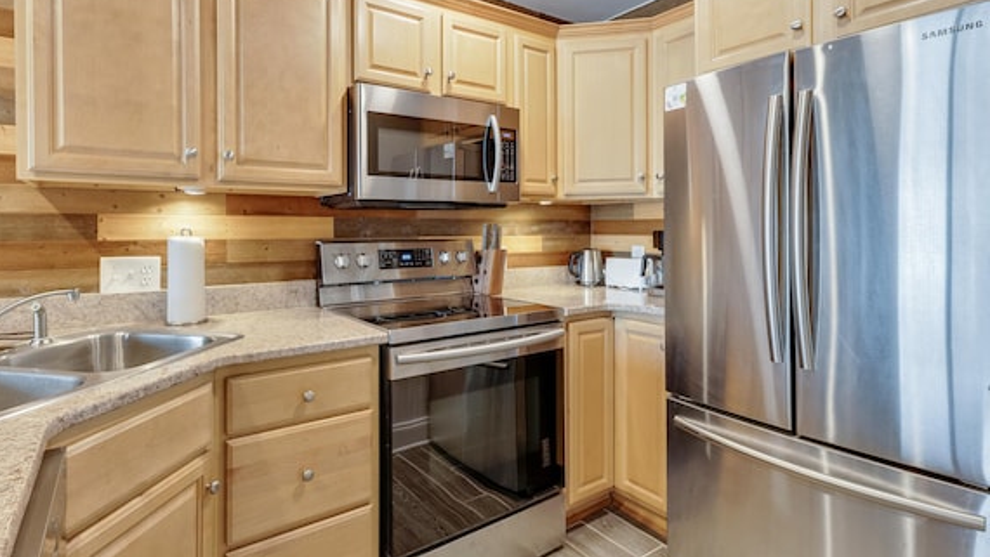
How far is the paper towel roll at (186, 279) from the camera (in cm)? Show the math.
Edges: (186, 232), (186, 325)
Physical size ≈ 30.7 cm
Size in the image = 325 - 232 = 93 px
Focal length ≈ 510 px
Depth = focal length · physical size / size in the image = 510 · 30.7 / 93 = 168.4 cm
